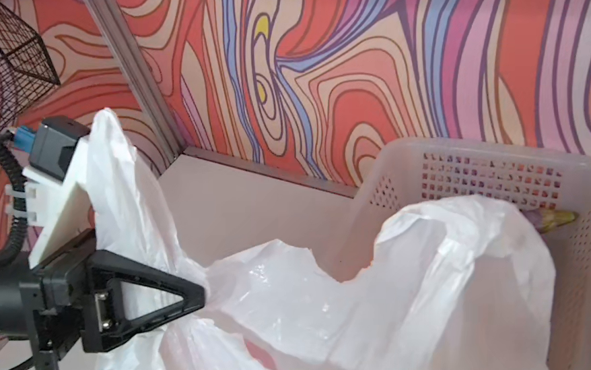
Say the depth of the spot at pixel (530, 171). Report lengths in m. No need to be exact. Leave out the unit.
0.55
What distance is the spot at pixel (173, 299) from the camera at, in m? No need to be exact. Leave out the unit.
0.32
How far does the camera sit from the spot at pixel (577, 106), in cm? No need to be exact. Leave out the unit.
50
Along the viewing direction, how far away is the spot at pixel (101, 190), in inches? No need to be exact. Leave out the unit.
11
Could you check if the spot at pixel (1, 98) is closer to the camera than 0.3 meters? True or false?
False.
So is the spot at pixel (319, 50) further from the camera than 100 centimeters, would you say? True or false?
False.
